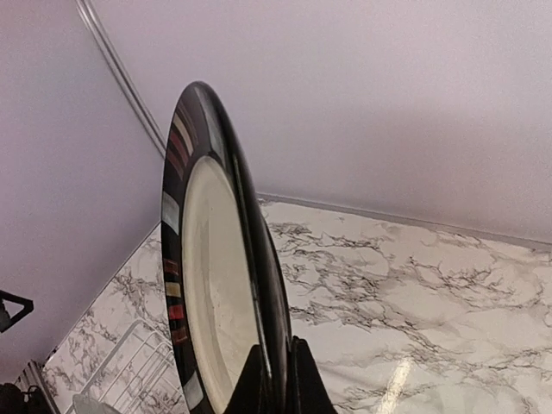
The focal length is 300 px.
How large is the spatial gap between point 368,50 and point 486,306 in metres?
0.419

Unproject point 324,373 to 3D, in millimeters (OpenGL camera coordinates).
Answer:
(81, -245, -382)

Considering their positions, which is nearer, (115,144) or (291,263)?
(291,263)

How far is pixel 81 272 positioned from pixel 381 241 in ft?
2.426

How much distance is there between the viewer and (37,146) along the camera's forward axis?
54.8 centimetres

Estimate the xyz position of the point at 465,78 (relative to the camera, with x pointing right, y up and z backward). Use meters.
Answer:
(0.260, 0.167, -0.311)

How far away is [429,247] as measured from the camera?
1.544 ft

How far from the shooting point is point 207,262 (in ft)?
0.646

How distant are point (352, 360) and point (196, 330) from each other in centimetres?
28.6

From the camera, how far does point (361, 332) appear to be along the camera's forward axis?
409 mm

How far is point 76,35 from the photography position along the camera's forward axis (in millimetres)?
561

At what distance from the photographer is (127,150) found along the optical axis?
759 millimetres

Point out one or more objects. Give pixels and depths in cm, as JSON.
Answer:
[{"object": "plate", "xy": [211, 285], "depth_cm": 19.5}]

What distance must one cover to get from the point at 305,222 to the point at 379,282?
21.1cm

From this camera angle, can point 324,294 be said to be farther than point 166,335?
No

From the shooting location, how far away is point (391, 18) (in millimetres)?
312

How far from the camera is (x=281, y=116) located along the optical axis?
0.539 meters

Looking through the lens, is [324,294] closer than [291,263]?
Yes
